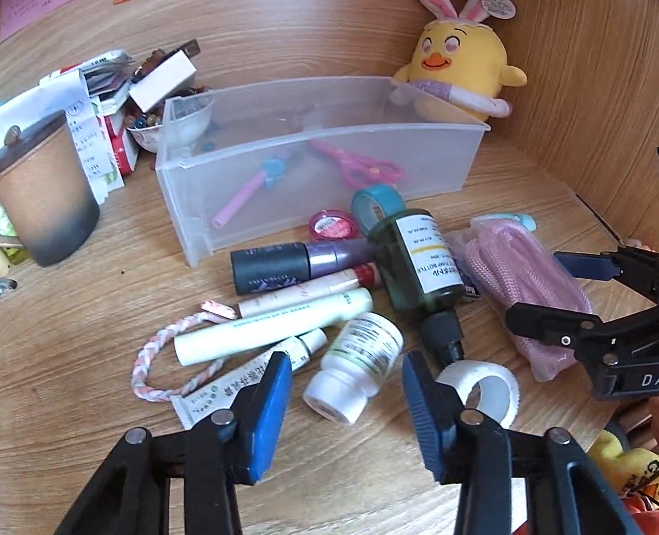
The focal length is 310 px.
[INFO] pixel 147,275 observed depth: 18.8 centimeters.
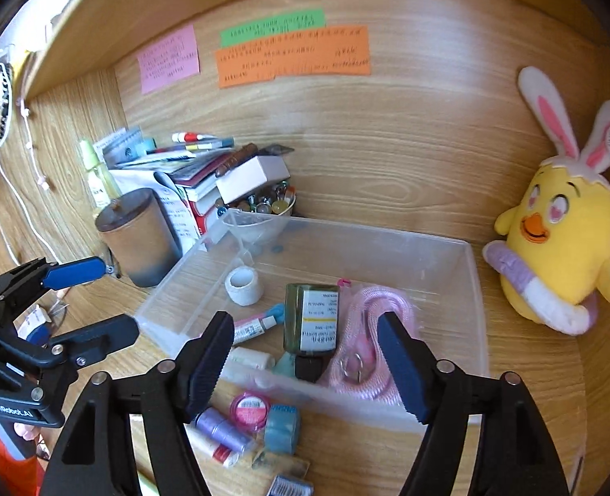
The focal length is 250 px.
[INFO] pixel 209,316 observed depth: 25.3 centimeters.
